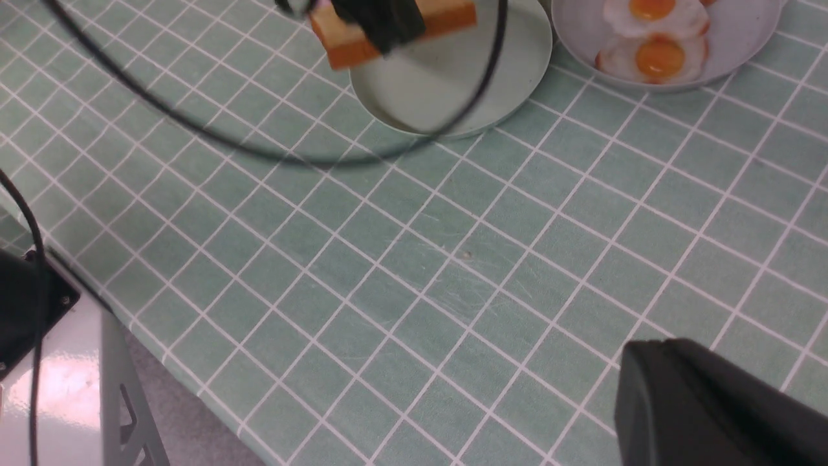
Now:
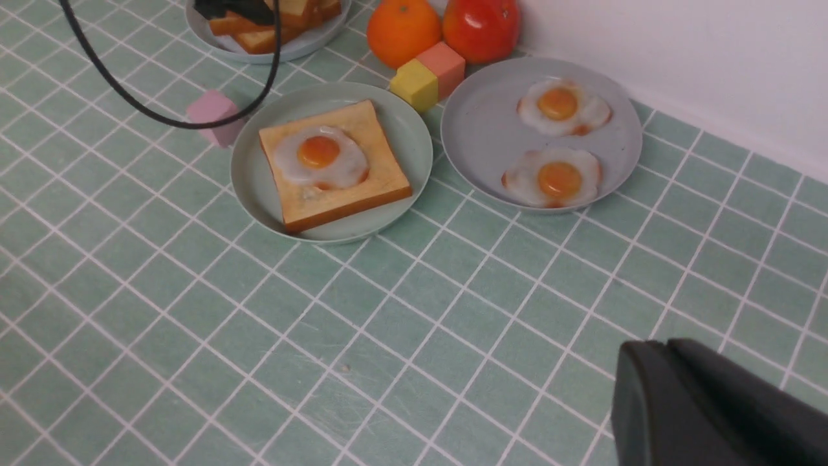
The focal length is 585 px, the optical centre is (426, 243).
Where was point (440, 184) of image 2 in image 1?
[559, 71]
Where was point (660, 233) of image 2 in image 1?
[809, 108]
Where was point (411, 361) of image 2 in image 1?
[531, 248]
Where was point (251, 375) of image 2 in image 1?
[379, 262]
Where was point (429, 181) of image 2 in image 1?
[549, 69]
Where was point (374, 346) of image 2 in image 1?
[494, 234]
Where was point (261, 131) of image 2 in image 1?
hidden
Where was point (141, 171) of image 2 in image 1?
[267, 79]
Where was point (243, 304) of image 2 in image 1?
[368, 198]
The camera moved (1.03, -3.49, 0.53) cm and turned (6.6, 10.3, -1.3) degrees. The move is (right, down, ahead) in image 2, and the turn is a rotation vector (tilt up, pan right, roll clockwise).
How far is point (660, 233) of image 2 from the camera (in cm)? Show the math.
In image 1: (809, 108)
Lens distortion: small
Without the rotation = (809, 108) rotated by (-6.6, -10.3, 1.3) degrees = (670, 193)
Disparity in y = 193 - 233 = -40 px
Pixels from centre = 193 - 243 = -50 px
Depth = (focal length * move down - pixels from centre * move ahead) / disparity = (585 * (-3.49) - (-50) * 0.53) / (-40) = (-2041.65 - (-26.5)) / (-40) = -2015.15 / (-40) = 50.4 cm
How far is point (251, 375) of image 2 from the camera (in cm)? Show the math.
In image 1: (379, 262)
Lens distortion: small
Without the rotation = (379, 262) rotated by (-6.6, -10.3, 1.3) degrees = (268, 330)
Disparity in y = 330 - 375 = -45 px
Pixels from centre = 330 - 243 = 87 px
Depth = (focal length * move down - pixels from centre * move ahead) / disparity = (585 * (-3.49) - 87 * 0.53) / (-45) = (-2041.65 - 46.11) / (-45) = -2087.76 / (-45) = 46.4 cm
